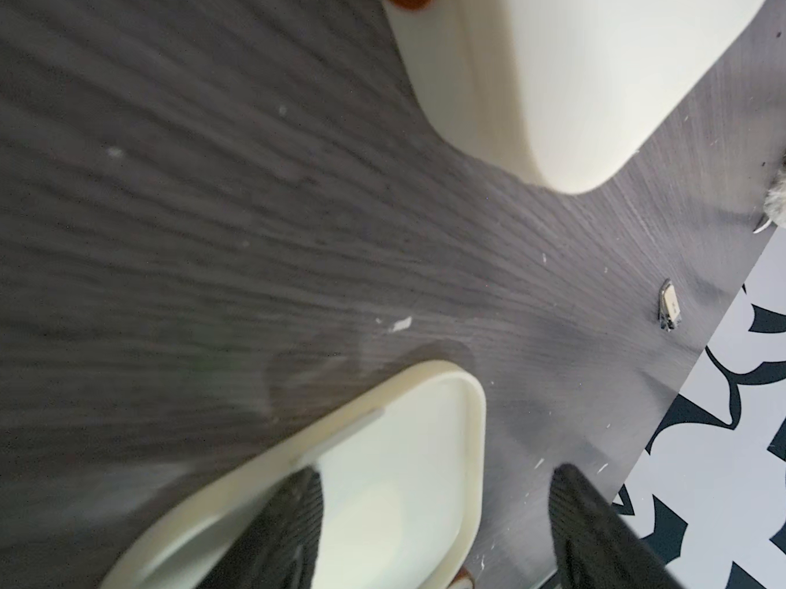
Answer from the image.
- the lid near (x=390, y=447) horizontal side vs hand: Left
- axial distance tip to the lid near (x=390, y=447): 1.4 cm
